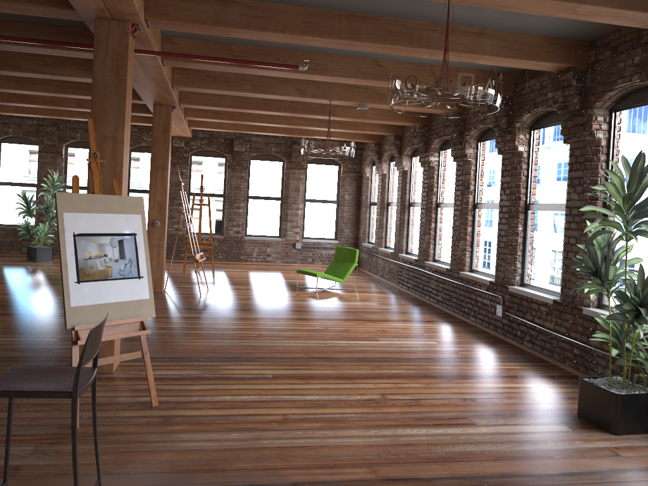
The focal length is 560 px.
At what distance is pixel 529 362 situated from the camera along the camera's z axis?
6074 millimetres

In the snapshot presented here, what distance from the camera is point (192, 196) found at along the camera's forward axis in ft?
46.5

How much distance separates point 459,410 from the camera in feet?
14.7

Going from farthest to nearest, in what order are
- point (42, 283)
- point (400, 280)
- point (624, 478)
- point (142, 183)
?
1. point (142, 183)
2. point (400, 280)
3. point (42, 283)
4. point (624, 478)

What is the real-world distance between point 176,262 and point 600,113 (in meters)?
10.5

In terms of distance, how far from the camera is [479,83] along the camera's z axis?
3654 mm

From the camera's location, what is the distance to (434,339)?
692 centimetres

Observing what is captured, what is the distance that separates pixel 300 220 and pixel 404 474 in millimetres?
11391

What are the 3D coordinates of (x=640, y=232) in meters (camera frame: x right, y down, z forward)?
(2.30, 0.11, 4.08)

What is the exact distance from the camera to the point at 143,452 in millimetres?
3431

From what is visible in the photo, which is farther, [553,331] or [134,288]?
[553,331]

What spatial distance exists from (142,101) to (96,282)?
19.2 feet

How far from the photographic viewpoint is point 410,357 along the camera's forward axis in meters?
6.02

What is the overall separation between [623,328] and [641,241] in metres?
1.06

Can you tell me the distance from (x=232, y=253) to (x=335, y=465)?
36.5 ft

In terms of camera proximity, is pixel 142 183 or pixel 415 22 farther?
pixel 142 183

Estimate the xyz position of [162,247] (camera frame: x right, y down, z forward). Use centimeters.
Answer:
(-265, 51, 924)

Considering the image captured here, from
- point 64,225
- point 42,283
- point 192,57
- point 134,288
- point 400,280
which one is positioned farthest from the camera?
point 400,280

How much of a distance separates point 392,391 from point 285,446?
1.48 m

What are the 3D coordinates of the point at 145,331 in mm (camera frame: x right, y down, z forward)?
(-1327, 855, 4176)

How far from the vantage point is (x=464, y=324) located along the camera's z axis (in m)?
7.93

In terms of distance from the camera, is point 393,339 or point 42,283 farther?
point 42,283

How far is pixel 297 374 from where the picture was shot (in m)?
5.17
